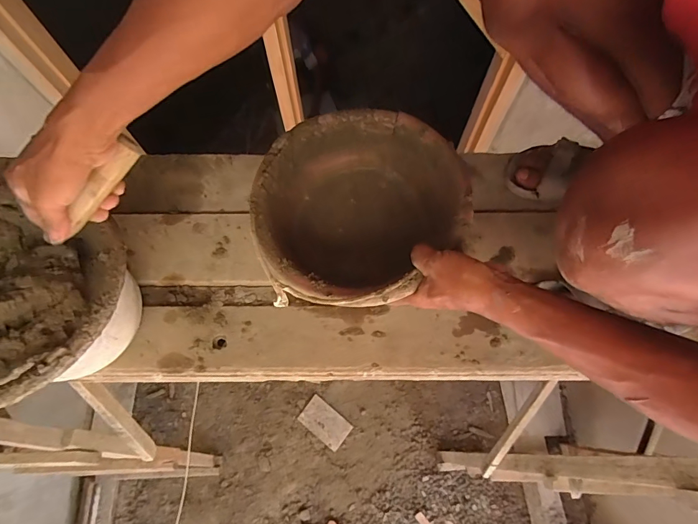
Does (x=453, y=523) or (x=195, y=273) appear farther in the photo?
(x=453, y=523)

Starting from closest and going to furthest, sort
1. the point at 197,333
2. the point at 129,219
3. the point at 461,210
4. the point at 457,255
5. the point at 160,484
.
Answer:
the point at 457,255 → the point at 461,210 → the point at 197,333 → the point at 129,219 → the point at 160,484

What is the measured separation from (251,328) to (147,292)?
0.177m

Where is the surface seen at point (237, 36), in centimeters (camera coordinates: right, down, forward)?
(-9.4, -19.0, 33.0)

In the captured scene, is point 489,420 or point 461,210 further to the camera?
point 489,420

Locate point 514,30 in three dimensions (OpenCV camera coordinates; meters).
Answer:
(0.163, -0.227, 0.383)

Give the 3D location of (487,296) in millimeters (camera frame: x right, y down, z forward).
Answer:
(126, 31, 356)

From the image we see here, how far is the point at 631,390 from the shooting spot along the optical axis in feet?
1.067

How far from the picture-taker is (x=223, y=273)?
576mm

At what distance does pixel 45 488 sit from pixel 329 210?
248.3 centimetres

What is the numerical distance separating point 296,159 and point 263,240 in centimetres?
12.5

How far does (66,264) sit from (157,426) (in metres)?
2.440

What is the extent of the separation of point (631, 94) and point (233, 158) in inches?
21.70

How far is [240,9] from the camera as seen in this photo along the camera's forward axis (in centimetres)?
30.7

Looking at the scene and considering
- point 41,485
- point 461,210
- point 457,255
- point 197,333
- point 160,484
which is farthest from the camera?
point 160,484

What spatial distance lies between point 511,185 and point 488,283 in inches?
12.80

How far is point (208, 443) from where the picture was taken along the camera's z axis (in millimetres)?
2412

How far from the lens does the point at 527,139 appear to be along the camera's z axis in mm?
1172

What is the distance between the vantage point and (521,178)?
62.0 centimetres

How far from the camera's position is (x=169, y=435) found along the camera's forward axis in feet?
8.079

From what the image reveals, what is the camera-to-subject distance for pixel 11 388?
37.1 cm

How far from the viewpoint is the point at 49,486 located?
204.2 centimetres

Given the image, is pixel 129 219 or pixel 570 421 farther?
pixel 570 421
